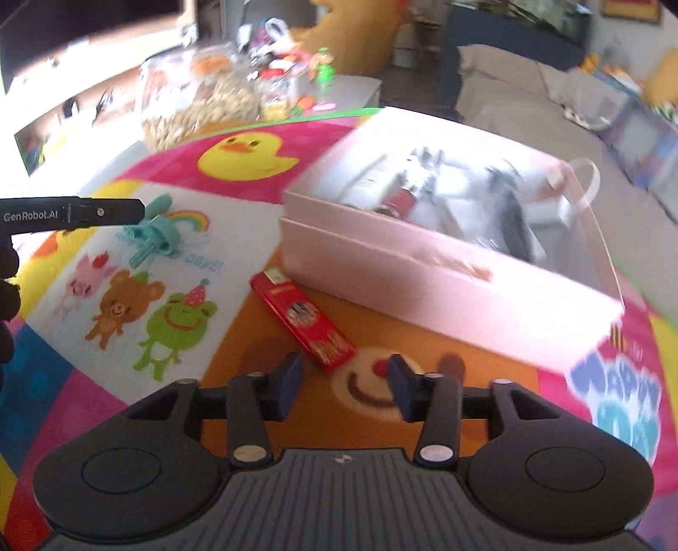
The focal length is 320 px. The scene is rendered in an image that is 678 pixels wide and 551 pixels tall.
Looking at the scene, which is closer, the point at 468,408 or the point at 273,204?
the point at 468,408

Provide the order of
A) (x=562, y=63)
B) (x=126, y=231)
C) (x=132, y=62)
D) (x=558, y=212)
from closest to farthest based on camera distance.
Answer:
(x=558, y=212) → (x=126, y=231) → (x=562, y=63) → (x=132, y=62)

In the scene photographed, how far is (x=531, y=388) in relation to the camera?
15.8 cm

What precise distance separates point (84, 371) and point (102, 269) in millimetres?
97

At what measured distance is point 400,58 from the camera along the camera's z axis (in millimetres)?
2977

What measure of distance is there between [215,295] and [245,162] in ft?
0.618

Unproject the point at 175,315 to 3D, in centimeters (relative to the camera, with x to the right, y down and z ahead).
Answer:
(-11.0, 1.9, 18.7)

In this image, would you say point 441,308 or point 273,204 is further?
point 273,204

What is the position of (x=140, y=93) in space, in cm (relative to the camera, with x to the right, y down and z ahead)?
(-41.4, -39.3, 45.5)

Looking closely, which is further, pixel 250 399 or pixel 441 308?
pixel 441 308

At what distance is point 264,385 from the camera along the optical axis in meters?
0.094

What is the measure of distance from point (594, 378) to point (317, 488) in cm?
21.3

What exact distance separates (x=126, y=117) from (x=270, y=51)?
1.423m

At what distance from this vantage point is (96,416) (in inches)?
5.21

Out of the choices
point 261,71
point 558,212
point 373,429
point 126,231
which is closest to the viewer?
point 373,429

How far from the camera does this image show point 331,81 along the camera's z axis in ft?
3.533

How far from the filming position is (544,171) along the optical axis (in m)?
0.251

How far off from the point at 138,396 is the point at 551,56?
2.375m

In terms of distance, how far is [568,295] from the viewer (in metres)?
0.127

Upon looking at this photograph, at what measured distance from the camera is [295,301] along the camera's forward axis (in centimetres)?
18.4

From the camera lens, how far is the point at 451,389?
3.33 inches

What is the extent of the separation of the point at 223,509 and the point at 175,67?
26.41 inches

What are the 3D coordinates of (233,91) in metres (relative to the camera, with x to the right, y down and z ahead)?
(-0.222, -0.393, 0.523)
